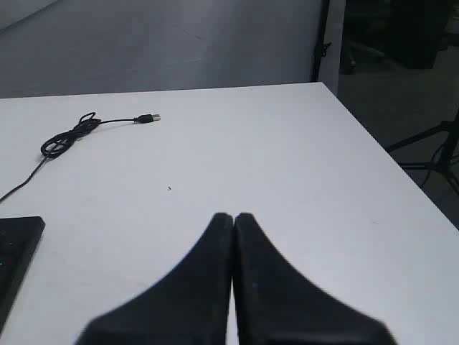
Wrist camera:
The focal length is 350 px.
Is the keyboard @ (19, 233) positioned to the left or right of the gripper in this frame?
Left.
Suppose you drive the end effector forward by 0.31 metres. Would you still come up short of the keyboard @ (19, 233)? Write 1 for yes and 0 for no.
0
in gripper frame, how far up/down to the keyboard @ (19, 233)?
0.104 metres down.
